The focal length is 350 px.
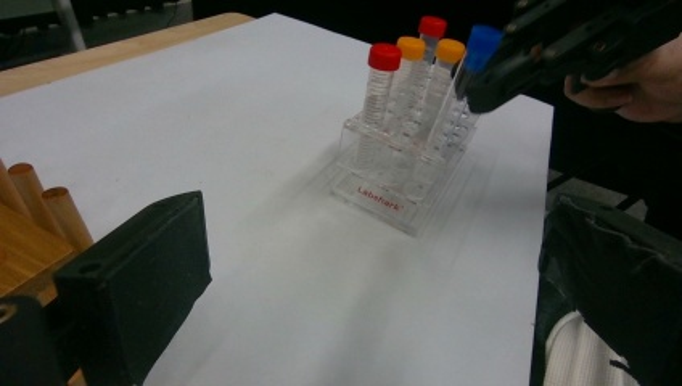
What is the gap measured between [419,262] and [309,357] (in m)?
0.11

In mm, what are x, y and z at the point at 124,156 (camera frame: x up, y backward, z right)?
(32, -300, -187)

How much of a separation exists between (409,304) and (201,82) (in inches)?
13.56

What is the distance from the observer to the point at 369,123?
0.25m

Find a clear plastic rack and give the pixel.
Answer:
[386,197]

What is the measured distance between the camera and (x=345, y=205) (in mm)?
295

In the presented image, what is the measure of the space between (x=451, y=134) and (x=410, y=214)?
0.07 m

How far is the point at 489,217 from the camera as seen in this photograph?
31.0 centimetres

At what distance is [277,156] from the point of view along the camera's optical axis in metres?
0.33

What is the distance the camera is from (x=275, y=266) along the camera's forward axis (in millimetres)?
240

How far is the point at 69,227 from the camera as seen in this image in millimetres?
174

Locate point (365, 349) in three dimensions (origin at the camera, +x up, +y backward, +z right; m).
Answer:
(-0.093, -0.206, 0.015)

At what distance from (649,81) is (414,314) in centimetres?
20.7

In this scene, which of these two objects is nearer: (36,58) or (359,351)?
(359,351)

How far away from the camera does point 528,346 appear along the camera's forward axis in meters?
0.22

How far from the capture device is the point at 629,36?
0.18m

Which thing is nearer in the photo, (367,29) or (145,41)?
(145,41)

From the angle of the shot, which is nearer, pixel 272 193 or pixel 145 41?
pixel 272 193
